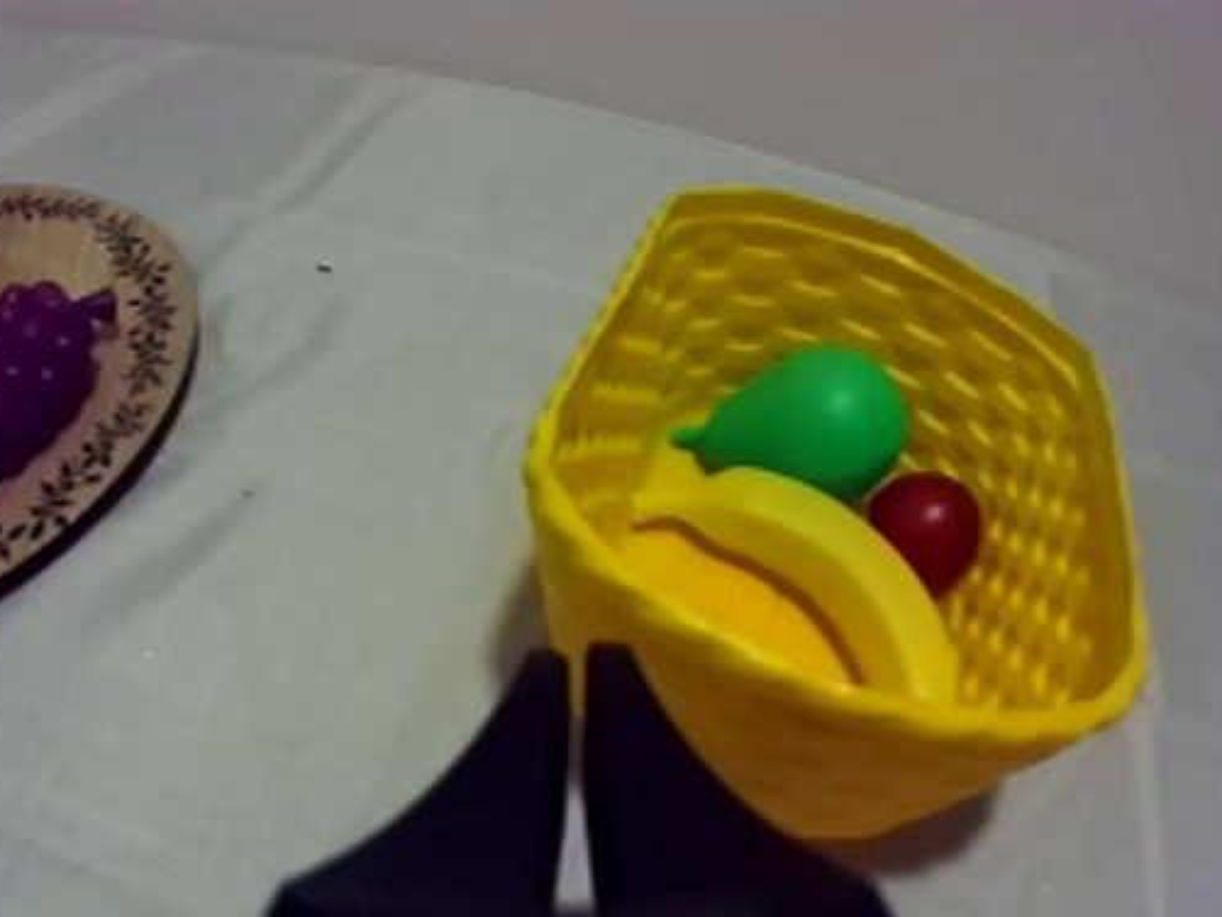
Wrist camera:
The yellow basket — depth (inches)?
14.5 inches

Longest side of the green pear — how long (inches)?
2.8 inches

